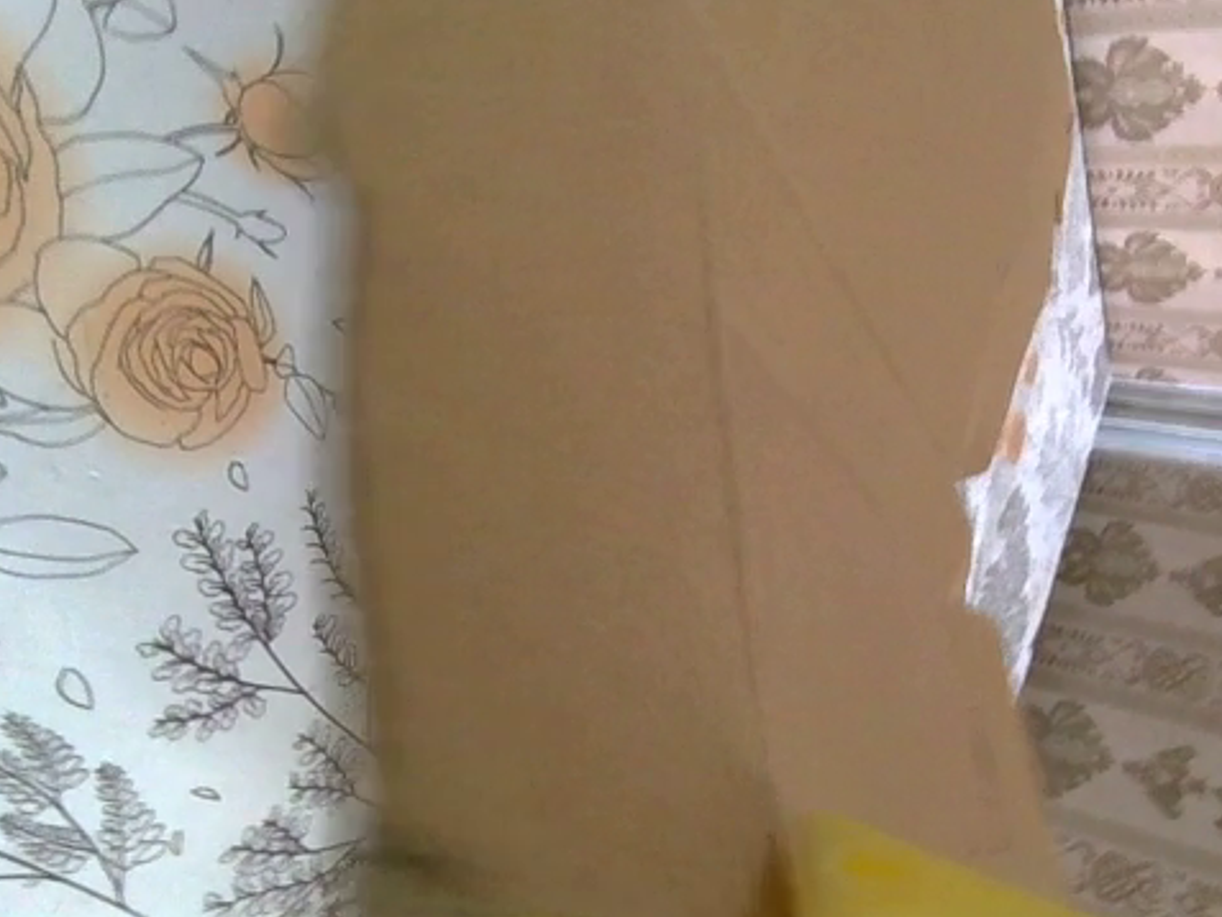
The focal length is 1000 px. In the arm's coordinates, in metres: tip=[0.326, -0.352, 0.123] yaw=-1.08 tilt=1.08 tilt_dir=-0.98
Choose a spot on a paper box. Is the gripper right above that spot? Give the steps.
Paper box: pixel (703, 157)
Going straight down, the gripper lands at: (117, 634)
Gap right in the picture ≈ 0.140 m
Gap up in the picture ≈ 0.059 m
Picture right, in the arm's axes = (cos(yaw), sin(yaw)) = (cos(-1.08), sin(-1.08)) = (0.471, -0.882)
Picture up, in the arm's axes = (-sin(yaw), cos(yaw)) = (0.882, 0.471)
Move = gap right × picture right + gap up × picture up = 0.140 × (0.471, -0.882) + 0.059 × (0.882, 0.471) = (0.118, -0.096) m
Target = tip + move = (0.326, -0.352) + (0.118, -0.096) = (0.444, -0.448) m
Distance to move = √(0.118² + (-0.096)²) = 0.152 m
Lined up (within 0.02 m)? 0.152 ≥ 0.02, so no
